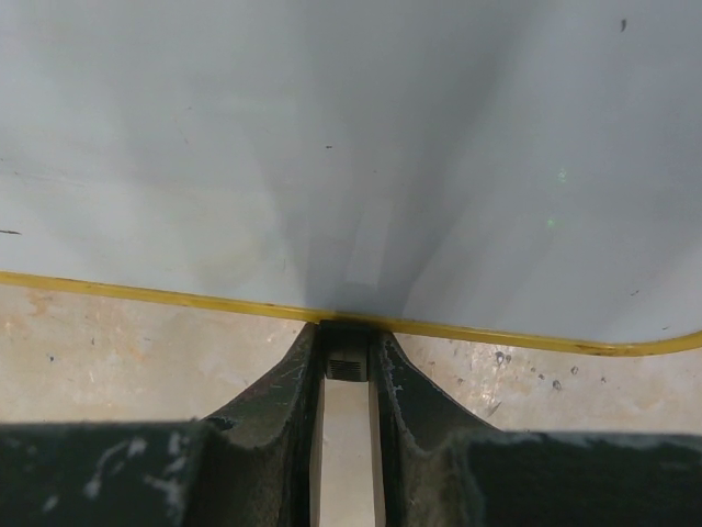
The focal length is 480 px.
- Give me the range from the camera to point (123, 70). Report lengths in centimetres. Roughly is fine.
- 8 cm
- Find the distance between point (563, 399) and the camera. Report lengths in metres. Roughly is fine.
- 0.16 m
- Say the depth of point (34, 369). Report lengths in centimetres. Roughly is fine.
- 17 cm
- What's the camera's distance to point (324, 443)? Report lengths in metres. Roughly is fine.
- 0.16 m
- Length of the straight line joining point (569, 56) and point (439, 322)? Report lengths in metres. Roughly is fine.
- 0.08 m
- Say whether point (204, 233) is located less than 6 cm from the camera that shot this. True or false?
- false
